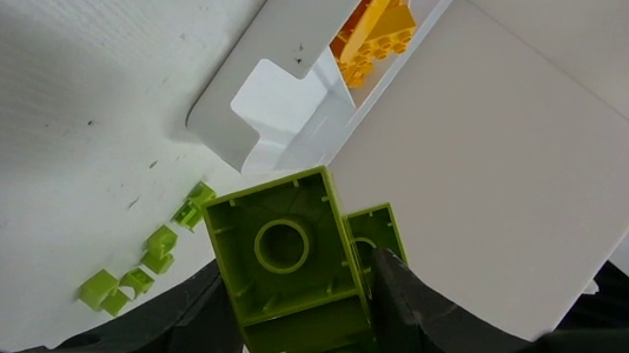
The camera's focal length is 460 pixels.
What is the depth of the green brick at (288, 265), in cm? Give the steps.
Physical size ≈ 4.6 cm
Edge pixels: (264, 185), (315, 352)
Size in the image = √((315 − 264)² + (352 − 185)²) = 175 px
Depth = focal length × physical size ÷ size in the image = 460 × 4.6 ÷ 175 = 12.1 cm
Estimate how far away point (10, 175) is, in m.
0.146
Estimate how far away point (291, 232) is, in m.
0.127
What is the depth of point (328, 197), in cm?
11.9
